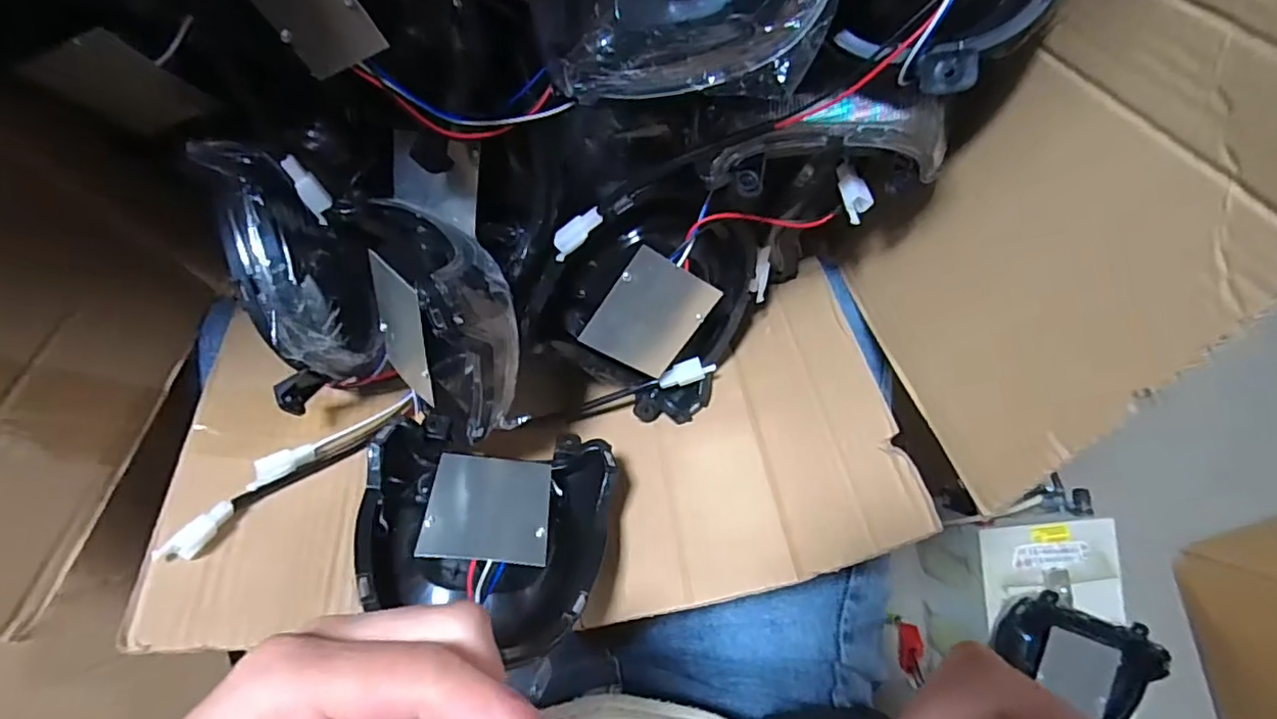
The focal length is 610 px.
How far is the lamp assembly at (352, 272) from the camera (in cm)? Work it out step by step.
Edge pixels: (187, 146), (503, 421)
Actual size ≈ 22.1 cm
Size in the image = √((503 - 187)² + (421 - 146)²) = 419 px
Distance = focal length · actual size / size in the image = 610 · 22.1 / 419 = 32.2 cm
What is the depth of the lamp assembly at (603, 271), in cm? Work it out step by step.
Edge pixels: (716, 202), (598, 380)
Actual size ≈ 13.8 cm
Size in the image = √((716 - 598)² + (380 - 202)²) = 214 px
Distance = focal length · actual size / size in the image = 610 · 13.8 / 214 = 39.3 cm
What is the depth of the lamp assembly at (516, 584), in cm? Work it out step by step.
Edge pixels: (354, 540), (608, 540)
Actual size ≈ 14.2 cm
Size in the image = 608 - 354 = 254 px
Distance = focal length · actual size / size in the image = 610 · 14.2 / 254 = 34.1 cm
